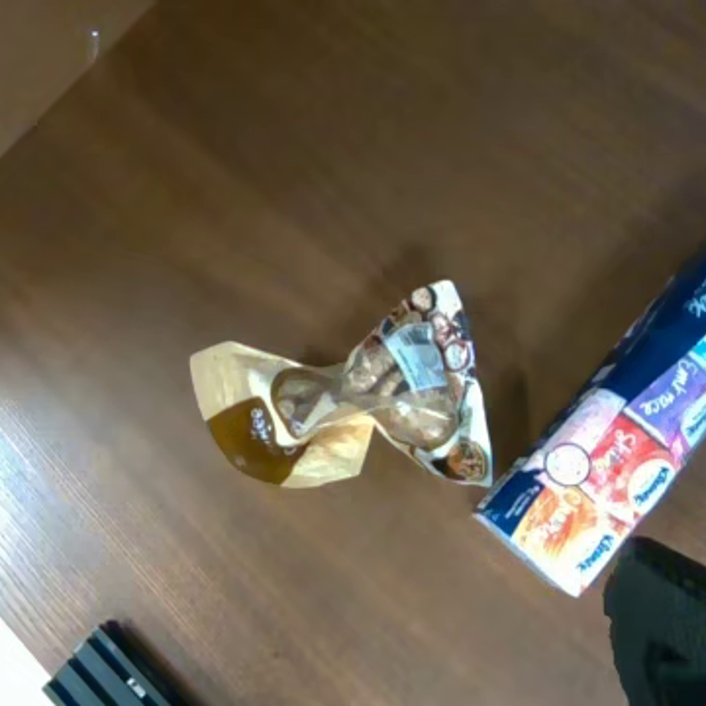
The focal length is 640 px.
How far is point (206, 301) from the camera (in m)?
0.520
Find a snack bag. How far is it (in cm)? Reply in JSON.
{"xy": [295, 414], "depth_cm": 44.3}
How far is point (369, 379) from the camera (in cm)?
44.3
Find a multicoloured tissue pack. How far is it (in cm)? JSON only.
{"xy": [591, 479], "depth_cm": 39.6}
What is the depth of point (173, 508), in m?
0.488
